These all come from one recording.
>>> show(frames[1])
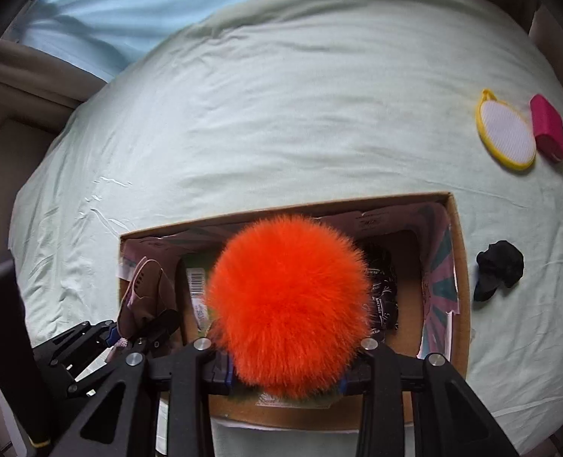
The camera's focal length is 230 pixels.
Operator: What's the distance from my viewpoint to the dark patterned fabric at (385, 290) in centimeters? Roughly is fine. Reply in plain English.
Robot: 19cm.
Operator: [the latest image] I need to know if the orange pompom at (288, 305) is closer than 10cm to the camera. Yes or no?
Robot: yes
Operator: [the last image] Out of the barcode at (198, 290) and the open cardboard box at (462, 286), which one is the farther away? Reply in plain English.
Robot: The barcode is deeper.
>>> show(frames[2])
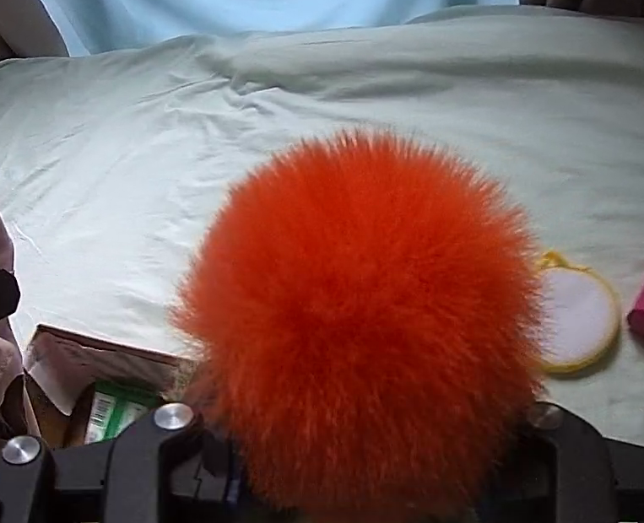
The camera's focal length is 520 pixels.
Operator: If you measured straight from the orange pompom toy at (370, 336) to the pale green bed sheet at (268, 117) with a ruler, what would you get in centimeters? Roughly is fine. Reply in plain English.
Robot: The distance is about 67cm.
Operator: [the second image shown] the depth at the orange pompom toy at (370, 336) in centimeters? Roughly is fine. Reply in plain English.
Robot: Its depth is about 7cm.
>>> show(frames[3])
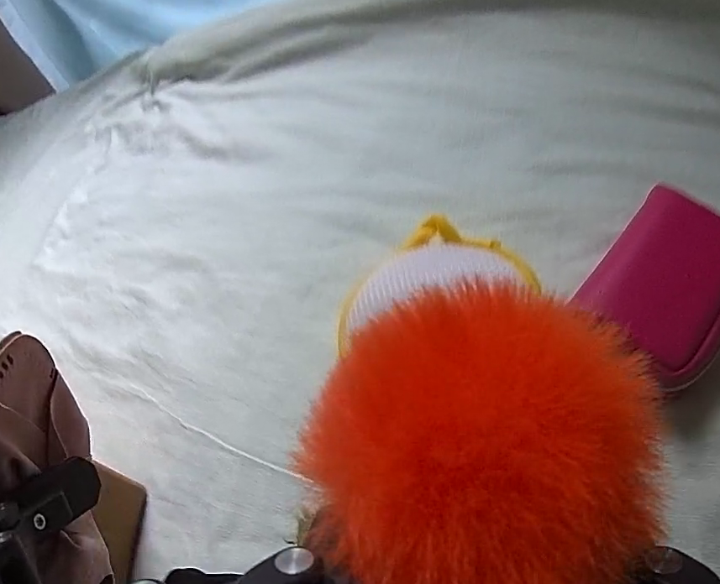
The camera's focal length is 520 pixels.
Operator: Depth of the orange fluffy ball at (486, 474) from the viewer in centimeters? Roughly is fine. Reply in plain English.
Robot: Close to 7cm.
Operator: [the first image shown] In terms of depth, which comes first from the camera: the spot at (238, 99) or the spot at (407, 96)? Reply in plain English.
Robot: The spot at (407, 96) is closest.
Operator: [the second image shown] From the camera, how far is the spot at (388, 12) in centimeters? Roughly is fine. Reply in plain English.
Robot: Around 98cm.
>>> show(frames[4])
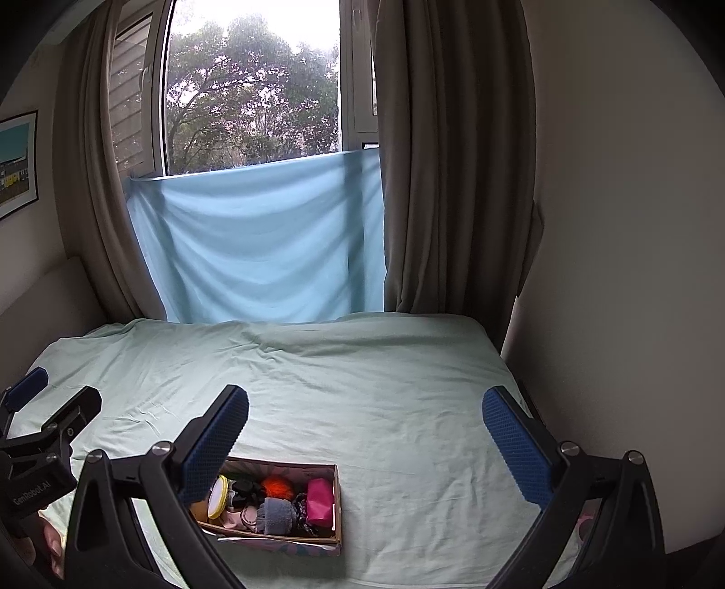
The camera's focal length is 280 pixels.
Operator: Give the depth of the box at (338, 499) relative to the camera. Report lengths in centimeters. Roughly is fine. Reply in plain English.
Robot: I'd estimate 42cm.
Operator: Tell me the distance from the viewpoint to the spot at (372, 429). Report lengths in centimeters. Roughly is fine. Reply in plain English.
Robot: About 65cm.
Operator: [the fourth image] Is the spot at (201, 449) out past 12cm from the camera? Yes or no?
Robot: no
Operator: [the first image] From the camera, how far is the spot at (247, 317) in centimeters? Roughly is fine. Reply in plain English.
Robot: The depth is 7cm.
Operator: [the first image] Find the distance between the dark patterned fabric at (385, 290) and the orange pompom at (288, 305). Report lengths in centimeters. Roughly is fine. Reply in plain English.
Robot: Best guess: 15cm.
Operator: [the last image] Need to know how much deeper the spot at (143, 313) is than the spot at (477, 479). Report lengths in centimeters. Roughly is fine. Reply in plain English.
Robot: The spot at (143, 313) is 60cm farther back.
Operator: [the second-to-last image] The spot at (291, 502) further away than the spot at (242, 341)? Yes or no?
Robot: no
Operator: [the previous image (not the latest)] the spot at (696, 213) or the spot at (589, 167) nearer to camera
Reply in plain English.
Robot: It looks like the spot at (696, 213) is nearer.
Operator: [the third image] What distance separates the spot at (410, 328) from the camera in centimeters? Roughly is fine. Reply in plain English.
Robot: 9cm or so.
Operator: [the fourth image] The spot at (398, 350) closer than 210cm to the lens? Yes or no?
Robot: yes
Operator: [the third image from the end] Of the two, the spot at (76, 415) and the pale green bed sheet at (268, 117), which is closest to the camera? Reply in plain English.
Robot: Closer: the spot at (76, 415)
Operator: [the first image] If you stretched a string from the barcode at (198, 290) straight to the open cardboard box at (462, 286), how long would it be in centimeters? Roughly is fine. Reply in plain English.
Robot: Best guess: 24cm.
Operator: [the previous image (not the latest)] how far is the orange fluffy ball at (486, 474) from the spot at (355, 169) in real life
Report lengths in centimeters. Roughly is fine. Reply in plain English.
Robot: Close to 33cm.
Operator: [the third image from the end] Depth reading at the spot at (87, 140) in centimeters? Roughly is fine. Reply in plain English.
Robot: Roughly 79cm.
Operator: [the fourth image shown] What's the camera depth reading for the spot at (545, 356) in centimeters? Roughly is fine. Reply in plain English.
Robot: 79cm.
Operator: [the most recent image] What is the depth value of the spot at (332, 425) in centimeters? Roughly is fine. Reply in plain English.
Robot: Roughly 67cm from the viewpoint.
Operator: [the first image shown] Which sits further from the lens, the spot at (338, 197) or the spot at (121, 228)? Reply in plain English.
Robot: Probably the spot at (121, 228).
